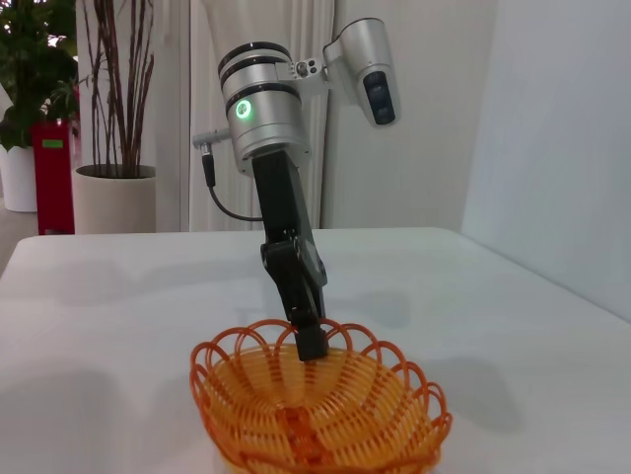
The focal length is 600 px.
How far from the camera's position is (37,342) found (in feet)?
1.560

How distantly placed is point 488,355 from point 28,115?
2.759 metres

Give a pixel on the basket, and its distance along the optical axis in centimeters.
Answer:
(315, 410), 37.3 centimeters

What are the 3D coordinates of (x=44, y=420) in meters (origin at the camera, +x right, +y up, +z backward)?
(-0.172, -0.113, -0.376)

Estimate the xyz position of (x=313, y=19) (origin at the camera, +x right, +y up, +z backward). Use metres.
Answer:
(-0.023, 0.610, -1.675)

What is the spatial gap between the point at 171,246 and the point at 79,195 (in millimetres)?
1786

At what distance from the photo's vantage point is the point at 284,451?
1.106 ft

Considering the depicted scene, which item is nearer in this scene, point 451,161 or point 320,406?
point 320,406

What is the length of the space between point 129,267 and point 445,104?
0.715 metres

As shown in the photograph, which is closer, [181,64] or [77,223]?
[181,64]

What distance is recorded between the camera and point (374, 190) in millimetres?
1487

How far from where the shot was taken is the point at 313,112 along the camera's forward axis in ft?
5.837

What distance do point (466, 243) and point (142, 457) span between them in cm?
59.7

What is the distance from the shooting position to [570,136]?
2.222ft

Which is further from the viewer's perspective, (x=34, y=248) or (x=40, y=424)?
(x=34, y=248)

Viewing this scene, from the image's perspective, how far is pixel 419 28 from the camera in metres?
1.237

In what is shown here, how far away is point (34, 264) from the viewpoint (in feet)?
2.121

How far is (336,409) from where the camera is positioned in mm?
371
